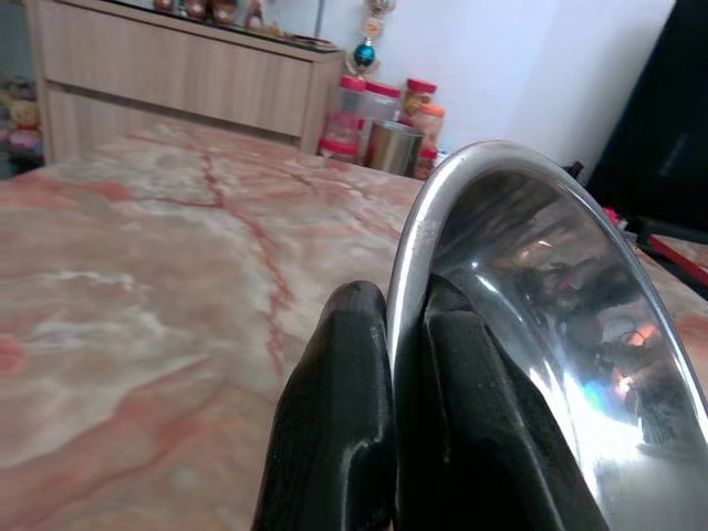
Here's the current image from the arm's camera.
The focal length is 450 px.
Say the depth of the spot at pixel (x=565, y=268). Answer: roughly 176 millimetres
Does the camera see the spot at pixel (x=129, y=417) from a shorter distance than the spot at pixel (x=576, y=190)? (Y/N) Answer: N
how far away is the spot at pixel (x=97, y=260) from the camera in this shot Answer: roughly 364 millimetres
From where this photo was taken, how far away is the spot at pixel (x=82, y=422)? Answer: roughly 230 millimetres
Checking: how far is the spot at pixel (x=186, y=243) from my camera right now? Answer: roughly 422 millimetres
what is distance of the spot at pixel (x=114, y=181) to the camera Answer: roughly 512 millimetres
